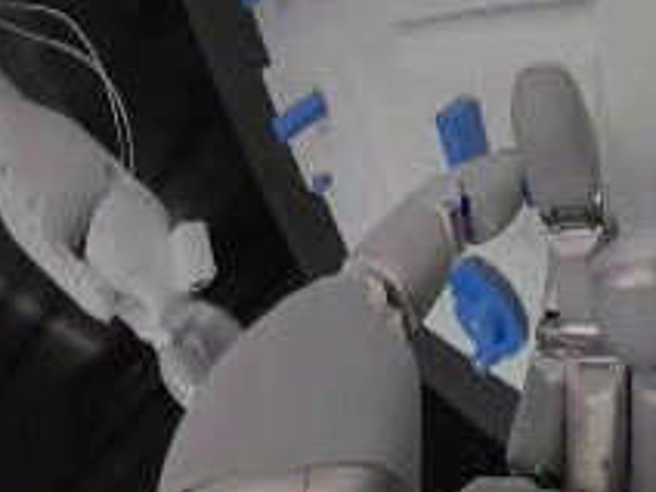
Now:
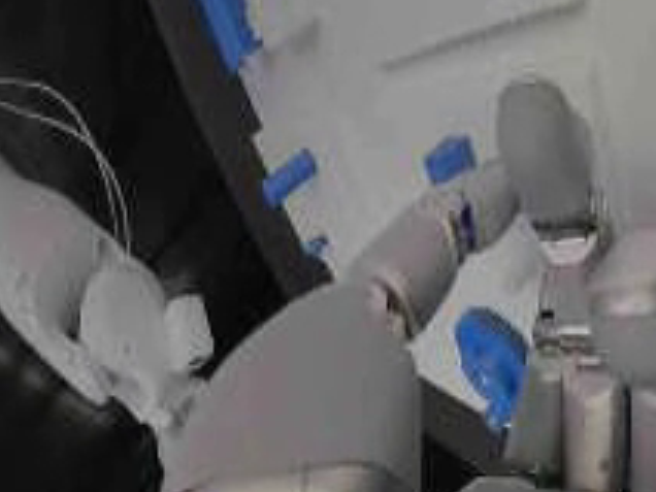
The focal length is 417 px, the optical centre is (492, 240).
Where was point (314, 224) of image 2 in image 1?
[318, 163]
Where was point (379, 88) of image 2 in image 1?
[395, 43]
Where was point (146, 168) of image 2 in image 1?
[150, 94]
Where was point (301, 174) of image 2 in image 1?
[310, 115]
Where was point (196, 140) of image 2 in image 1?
[201, 69]
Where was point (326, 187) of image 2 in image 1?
[334, 130]
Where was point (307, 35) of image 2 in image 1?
out of view
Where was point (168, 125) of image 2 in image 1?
[174, 52]
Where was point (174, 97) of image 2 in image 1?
[181, 25]
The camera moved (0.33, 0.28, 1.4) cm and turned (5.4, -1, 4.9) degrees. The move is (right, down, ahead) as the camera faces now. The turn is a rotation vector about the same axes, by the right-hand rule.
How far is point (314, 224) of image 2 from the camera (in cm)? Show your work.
Same point in image 1: (318, 163)
Lens distortion: too large to triangulate
Depth by eye ≈ 33.1 cm
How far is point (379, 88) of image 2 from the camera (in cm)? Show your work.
Same point in image 1: (395, 43)
Lens distortion: too large to triangulate
Depth by eye ≈ 19.8 cm
